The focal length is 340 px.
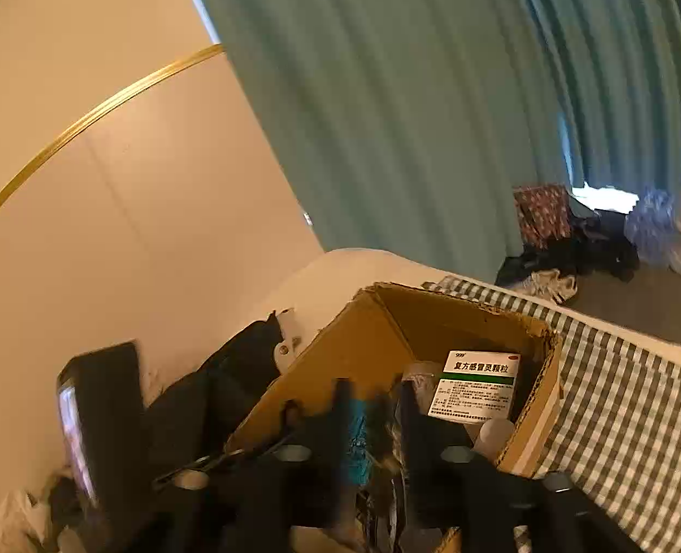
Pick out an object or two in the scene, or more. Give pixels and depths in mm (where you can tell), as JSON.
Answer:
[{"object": "checked cloth", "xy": [646, 427], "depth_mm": 223}, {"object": "white medicine carton", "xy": [478, 384]}, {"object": "blue packet", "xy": [359, 444]}]

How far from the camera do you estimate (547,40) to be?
3.254 ft

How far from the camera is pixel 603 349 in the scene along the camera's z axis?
321 mm

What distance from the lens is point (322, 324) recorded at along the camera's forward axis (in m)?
0.598

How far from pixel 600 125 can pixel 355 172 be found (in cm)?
155.6

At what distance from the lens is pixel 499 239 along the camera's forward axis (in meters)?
1.082

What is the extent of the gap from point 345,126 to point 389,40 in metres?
0.284

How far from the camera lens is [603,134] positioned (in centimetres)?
131.6

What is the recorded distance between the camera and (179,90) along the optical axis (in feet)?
1.790

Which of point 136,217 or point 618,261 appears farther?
point 618,261

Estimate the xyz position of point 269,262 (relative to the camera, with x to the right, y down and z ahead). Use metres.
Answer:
(-0.154, -0.031, 0.713)

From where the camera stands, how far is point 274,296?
730 mm

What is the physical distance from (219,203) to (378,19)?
63.7 cm

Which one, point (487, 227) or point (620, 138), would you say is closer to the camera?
point (487, 227)

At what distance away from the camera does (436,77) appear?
813mm

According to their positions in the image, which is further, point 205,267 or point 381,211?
point 381,211

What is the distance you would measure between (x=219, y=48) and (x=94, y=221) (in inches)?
17.33

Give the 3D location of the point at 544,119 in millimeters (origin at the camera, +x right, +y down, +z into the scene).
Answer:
(798, -659, 1063)
